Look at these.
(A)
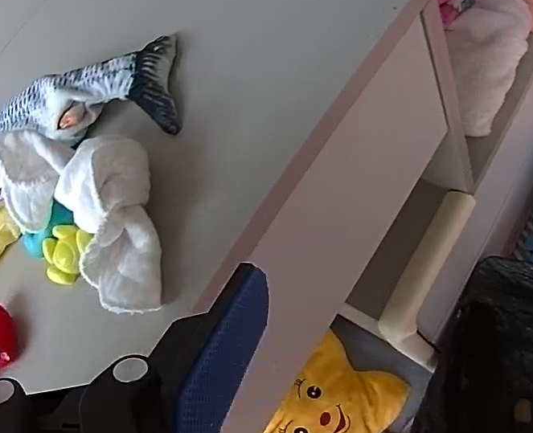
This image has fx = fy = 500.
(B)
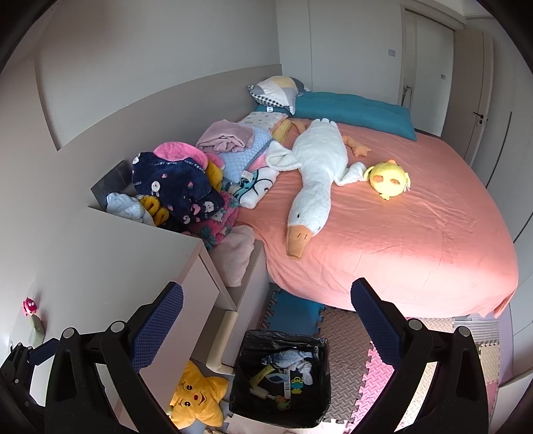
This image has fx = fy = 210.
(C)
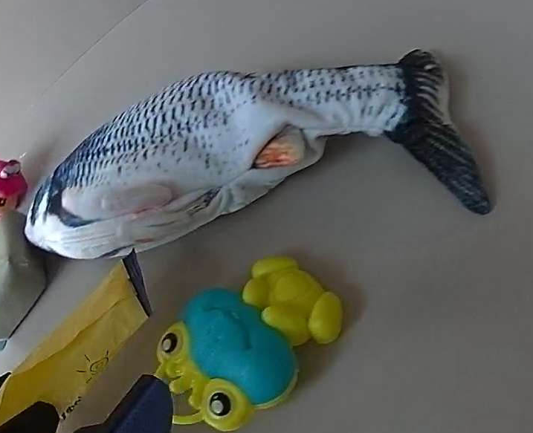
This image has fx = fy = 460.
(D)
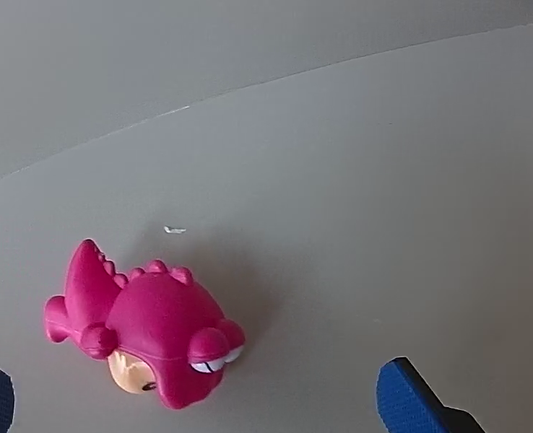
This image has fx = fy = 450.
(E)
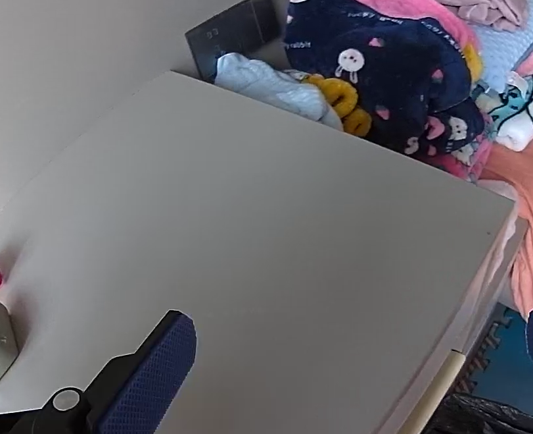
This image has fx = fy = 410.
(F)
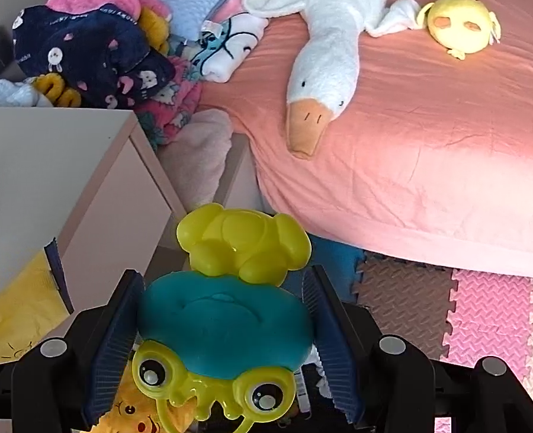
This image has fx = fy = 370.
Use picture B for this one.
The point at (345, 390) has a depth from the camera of 63.8 cm.
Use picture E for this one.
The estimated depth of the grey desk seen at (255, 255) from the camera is 30.9 cm.
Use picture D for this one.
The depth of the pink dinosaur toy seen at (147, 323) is 11.7 cm.
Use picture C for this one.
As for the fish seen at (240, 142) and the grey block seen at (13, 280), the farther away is the grey block.
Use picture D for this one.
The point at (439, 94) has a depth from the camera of 23.1 cm.
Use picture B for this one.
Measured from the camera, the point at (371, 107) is 134.2 cm away.
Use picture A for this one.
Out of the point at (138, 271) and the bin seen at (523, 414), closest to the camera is the point at (138, 271).
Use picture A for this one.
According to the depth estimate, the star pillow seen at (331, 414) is 84.1 cm from the camera.
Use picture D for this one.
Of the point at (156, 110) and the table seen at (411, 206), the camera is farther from the point at (156, 110).
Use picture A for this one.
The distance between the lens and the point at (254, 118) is 30.5 cm.
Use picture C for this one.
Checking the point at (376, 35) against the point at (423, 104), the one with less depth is the point at (423, 104).
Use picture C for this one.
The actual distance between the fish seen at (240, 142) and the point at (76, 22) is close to 31.6 cm.
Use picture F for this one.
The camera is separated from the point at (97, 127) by 34.3 cm.
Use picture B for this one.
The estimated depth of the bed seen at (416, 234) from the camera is 65.5 cm.
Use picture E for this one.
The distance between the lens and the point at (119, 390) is 8.2 cm.
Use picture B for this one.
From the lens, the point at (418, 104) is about 241.1 cm away.
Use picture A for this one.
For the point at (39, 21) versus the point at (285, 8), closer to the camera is the point at (285, 8).
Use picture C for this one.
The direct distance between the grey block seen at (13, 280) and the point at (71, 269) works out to 3.8 cm.
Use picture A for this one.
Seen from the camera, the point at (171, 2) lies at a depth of 41.6 cm.
